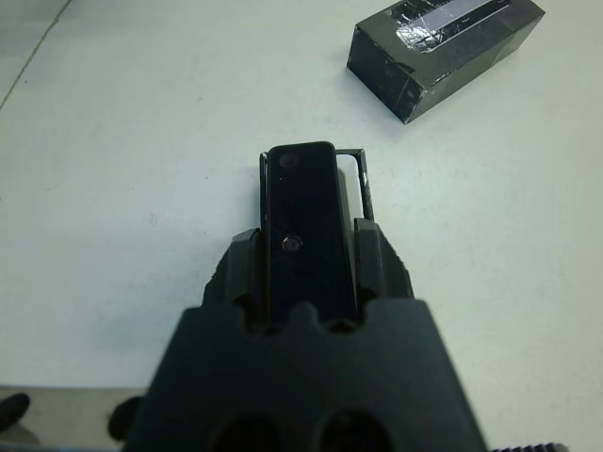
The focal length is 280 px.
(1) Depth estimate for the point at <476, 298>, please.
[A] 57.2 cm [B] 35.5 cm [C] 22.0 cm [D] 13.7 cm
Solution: D
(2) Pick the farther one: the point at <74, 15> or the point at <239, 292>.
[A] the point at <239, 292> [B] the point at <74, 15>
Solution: B
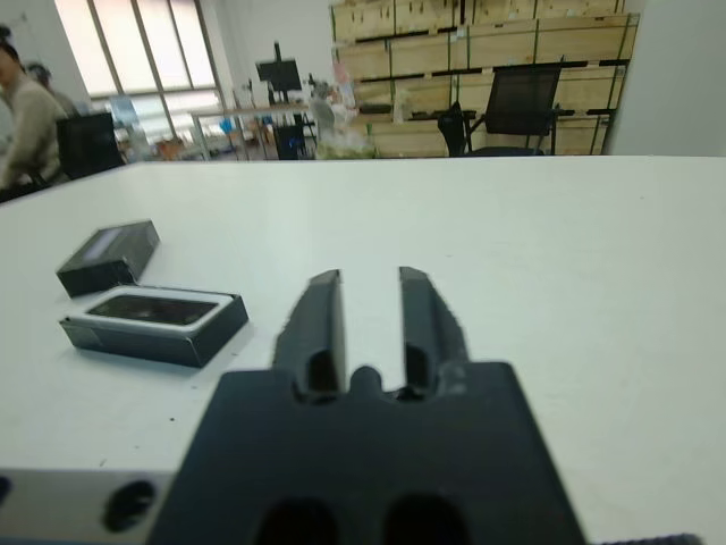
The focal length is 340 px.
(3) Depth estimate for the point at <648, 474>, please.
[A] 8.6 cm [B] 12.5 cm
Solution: B
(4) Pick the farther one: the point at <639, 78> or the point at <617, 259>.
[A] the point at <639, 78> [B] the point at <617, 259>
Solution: A
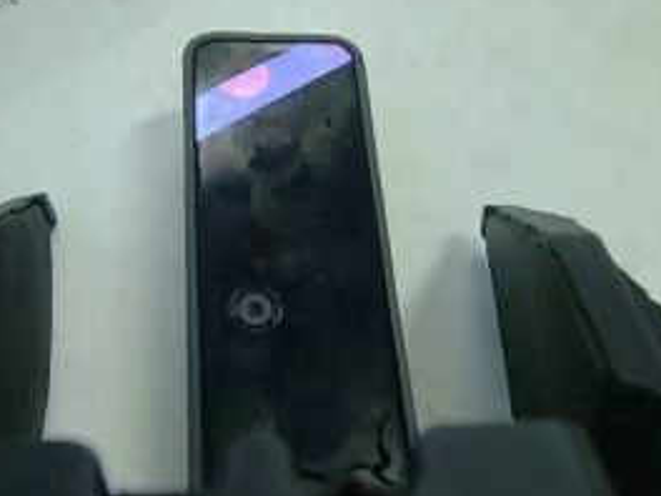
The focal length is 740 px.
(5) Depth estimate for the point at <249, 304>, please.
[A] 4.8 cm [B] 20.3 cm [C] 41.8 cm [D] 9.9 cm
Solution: D
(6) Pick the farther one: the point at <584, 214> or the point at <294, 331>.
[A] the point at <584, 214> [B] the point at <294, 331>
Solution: A
